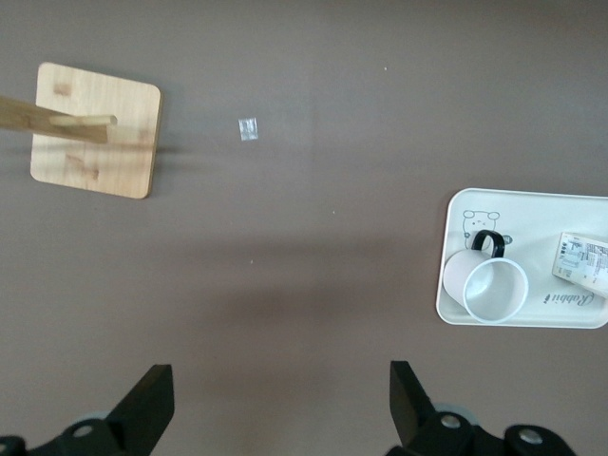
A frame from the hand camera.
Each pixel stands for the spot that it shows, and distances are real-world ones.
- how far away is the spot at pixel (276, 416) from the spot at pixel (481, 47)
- It comes to 65.5 centimeters.
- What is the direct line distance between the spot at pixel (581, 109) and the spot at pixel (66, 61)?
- About 75.5 centimeters apart.
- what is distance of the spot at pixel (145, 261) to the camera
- Maybe 54.9 centimeters.
